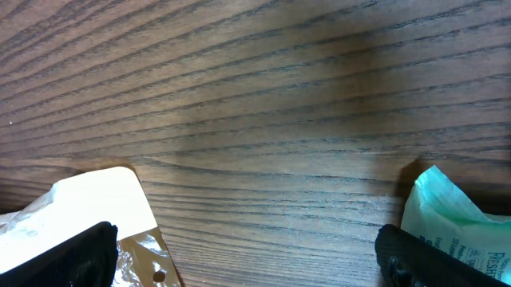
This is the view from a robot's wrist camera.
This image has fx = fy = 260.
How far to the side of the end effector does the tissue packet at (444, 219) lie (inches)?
right by 2.6 inches
